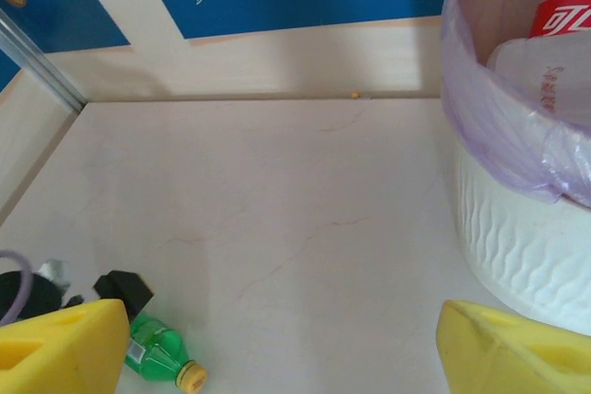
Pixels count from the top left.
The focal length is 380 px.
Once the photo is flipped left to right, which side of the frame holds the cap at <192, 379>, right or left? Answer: right
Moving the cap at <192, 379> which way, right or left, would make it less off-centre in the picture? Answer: right
